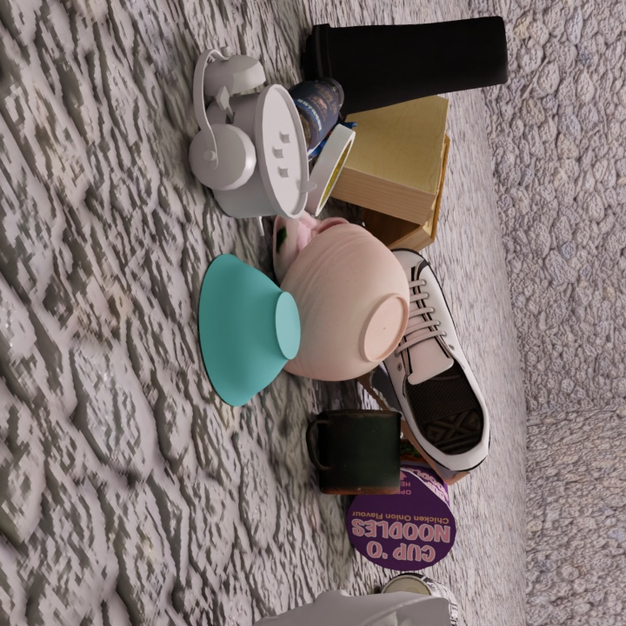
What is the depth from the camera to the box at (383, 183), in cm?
99.0
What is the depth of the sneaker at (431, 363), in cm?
80.8
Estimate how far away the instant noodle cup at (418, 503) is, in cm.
92.5
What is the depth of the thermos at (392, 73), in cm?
89.1
